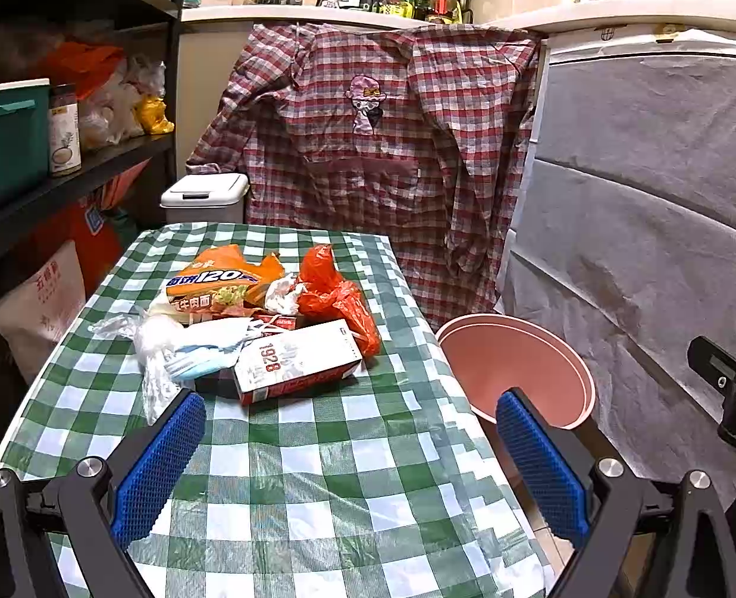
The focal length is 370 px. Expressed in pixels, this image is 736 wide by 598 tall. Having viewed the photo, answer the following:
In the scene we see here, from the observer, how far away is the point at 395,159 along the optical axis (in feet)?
2.726

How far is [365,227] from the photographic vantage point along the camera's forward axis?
970 mm

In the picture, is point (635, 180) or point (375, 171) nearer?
point (635, 180)

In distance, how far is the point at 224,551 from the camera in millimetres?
194

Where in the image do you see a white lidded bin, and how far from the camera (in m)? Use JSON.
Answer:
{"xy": [206, 197], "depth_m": 0.746}

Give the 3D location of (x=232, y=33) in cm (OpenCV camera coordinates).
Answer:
(-35.5, -70.7, 73.9)

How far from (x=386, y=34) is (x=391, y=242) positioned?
0.541m

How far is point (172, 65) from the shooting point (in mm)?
729

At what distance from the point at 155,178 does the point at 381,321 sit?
2.691 ft

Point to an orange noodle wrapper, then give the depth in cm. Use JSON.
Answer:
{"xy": [215, 281], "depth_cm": 34.9}

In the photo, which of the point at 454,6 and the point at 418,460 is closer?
the point at 418,460

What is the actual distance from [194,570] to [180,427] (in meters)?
0.177

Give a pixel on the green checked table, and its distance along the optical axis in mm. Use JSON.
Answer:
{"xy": [328, 495], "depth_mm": 250}

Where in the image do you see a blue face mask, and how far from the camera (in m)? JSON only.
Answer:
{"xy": [206, 355], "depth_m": 0.297}

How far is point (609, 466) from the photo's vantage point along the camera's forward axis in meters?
0.067

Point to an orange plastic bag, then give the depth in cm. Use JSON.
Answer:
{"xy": [337, 296], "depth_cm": 41.5}

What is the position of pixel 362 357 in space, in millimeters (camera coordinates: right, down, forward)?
(-5, 62, 386)

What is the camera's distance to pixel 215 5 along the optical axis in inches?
41.64

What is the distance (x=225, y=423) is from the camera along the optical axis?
290mm

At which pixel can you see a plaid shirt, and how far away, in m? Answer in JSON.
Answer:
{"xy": [376, 138], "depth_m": 0.837}

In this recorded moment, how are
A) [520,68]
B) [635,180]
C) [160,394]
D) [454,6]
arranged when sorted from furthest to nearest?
1. [454,6]
2. [520,68]
3. [635,180]
4. [160,394]

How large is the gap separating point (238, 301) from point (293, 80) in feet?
2.474

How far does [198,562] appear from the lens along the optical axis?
7.10 inches
